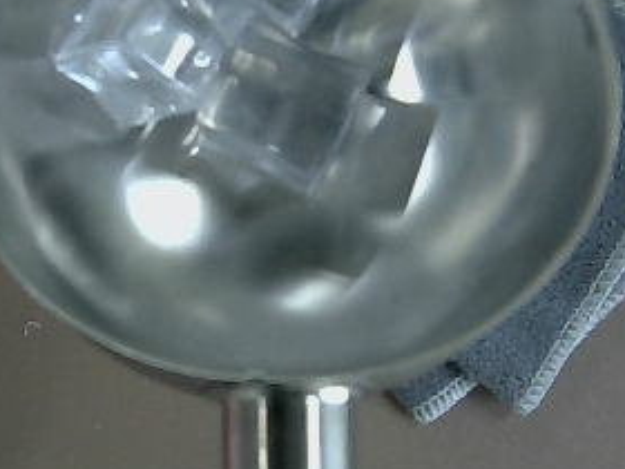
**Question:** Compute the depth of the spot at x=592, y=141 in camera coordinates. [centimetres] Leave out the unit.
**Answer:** 17.7

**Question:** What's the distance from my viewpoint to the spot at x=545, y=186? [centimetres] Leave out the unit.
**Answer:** 15.3

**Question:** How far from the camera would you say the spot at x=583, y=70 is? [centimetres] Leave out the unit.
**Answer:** 20.1

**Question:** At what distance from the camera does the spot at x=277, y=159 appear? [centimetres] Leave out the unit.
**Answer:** 14.1

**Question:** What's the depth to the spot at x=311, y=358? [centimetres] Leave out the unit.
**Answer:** 12.5

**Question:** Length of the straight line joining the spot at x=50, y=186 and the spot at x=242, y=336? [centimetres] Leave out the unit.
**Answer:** 3.4

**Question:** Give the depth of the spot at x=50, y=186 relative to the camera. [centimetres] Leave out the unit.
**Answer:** 13.6

